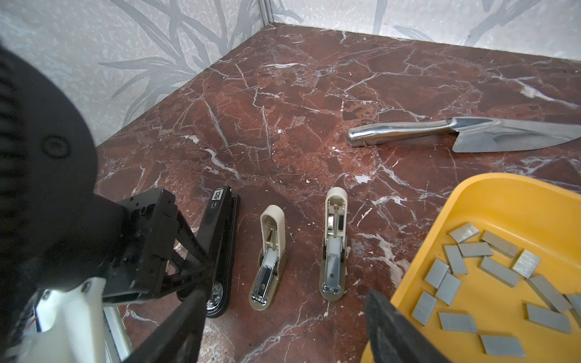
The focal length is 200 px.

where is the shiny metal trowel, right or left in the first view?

right

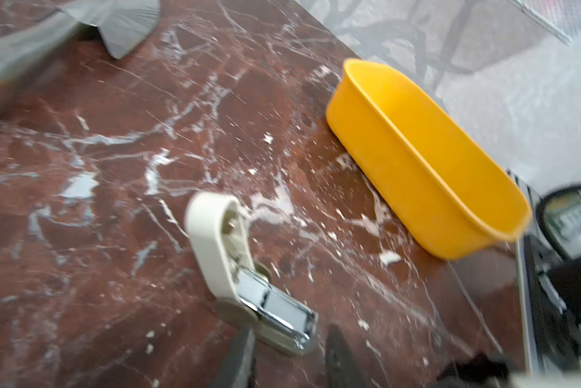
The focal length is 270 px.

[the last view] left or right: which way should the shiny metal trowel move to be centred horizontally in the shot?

right

